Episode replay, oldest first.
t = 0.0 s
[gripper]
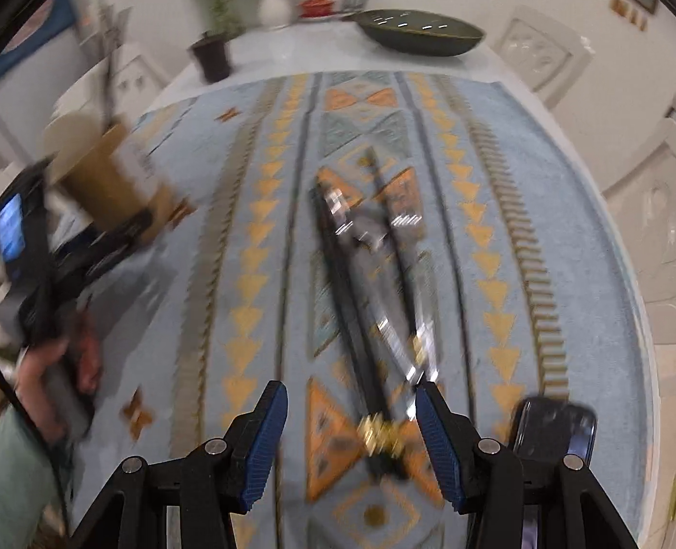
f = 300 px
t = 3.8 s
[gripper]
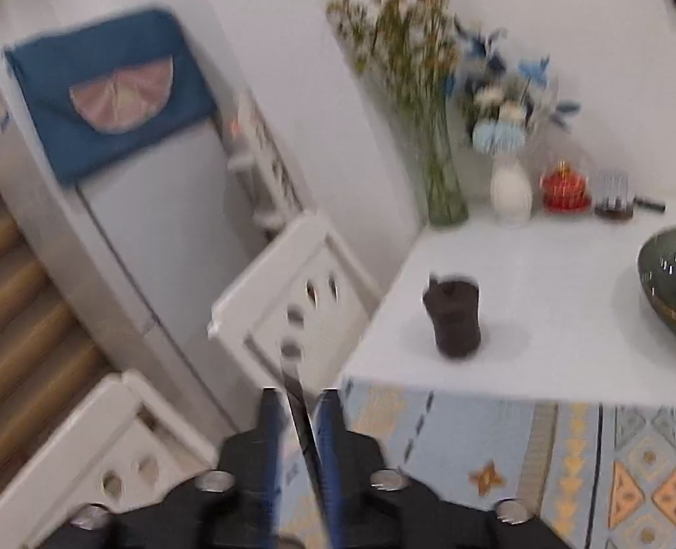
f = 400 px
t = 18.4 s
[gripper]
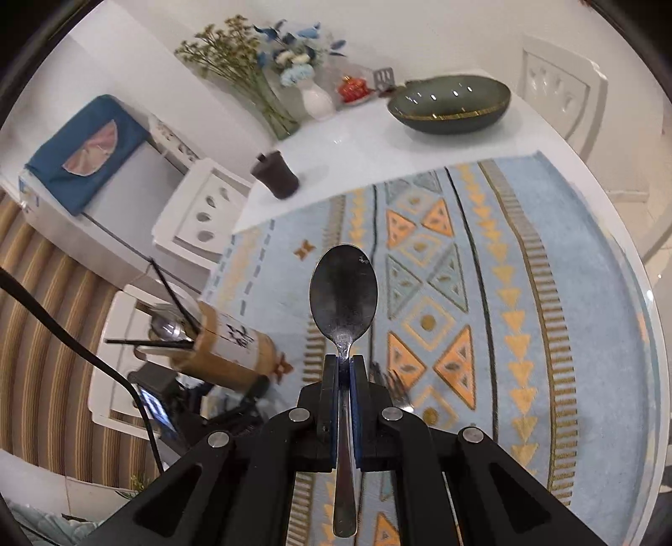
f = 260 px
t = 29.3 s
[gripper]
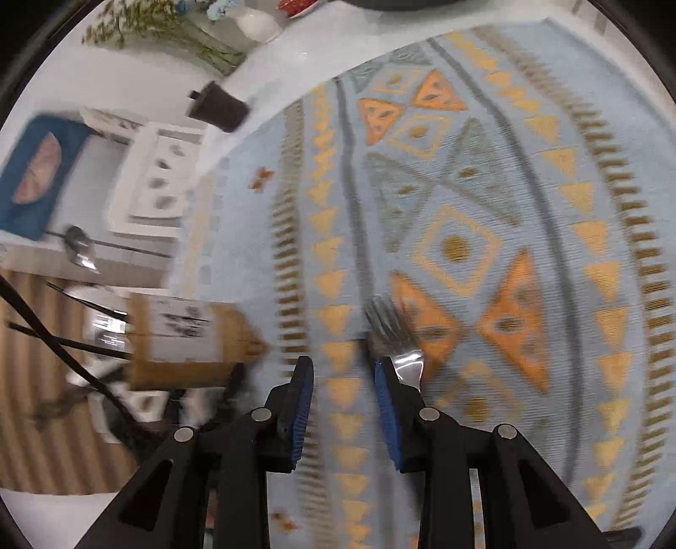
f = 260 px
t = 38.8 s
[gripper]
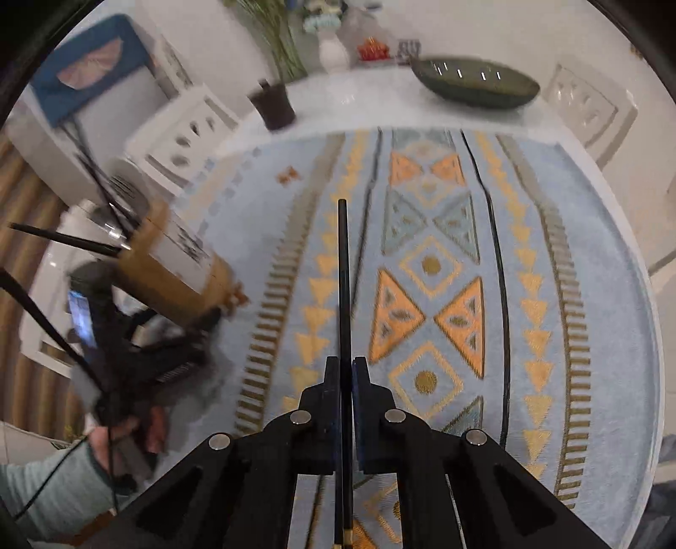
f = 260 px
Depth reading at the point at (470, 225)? About 214mm.
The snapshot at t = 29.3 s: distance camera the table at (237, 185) About 317mm.
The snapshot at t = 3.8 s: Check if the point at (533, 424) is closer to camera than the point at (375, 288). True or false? True.
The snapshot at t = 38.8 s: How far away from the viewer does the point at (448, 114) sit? About 332mm.
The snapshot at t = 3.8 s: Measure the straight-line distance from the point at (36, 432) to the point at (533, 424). About 1554mm.
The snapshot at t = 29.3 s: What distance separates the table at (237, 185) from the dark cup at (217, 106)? About 176mm.
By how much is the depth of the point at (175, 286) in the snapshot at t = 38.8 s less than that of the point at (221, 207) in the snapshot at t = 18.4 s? 503mm.
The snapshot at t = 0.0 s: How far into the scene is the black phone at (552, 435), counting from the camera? About 144mm.
